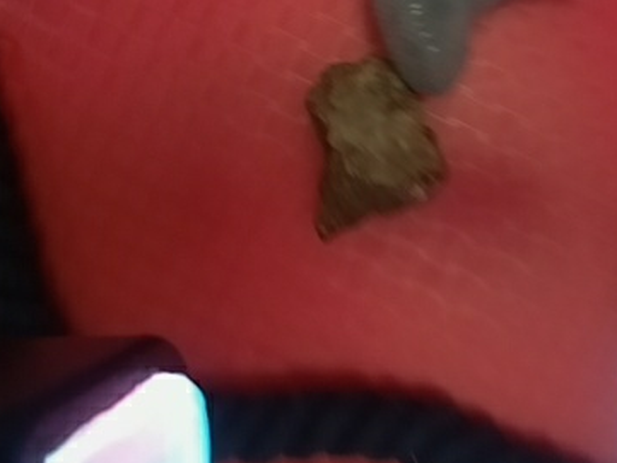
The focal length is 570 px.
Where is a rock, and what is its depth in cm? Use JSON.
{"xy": [371, 147], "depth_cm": 12.3}
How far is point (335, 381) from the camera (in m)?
0.150
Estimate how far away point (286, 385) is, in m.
0.149
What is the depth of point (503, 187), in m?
0.149
